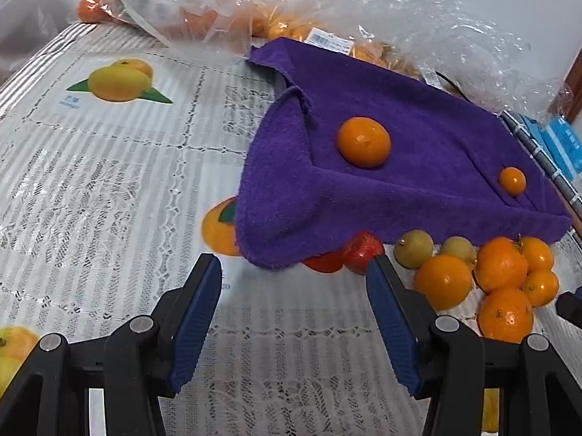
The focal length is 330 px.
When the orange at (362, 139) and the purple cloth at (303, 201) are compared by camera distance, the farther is the orange.
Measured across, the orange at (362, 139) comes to 4 cm.
